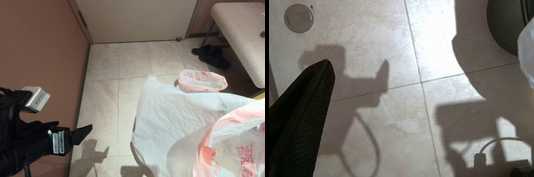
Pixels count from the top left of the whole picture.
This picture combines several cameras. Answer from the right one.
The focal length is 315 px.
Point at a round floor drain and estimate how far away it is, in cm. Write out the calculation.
Position in the image: (298, 17)
Edges: (284, 18), (314, 18)
Span in pixels = 314 - 284 = 30 px
True span ~ 6.1 cm
Distance = focal length * true span / span in pixels = 315 * 6.1 / 30 = 64.0 cm
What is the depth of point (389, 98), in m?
0.68
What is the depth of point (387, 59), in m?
0.67
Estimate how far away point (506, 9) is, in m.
0.54
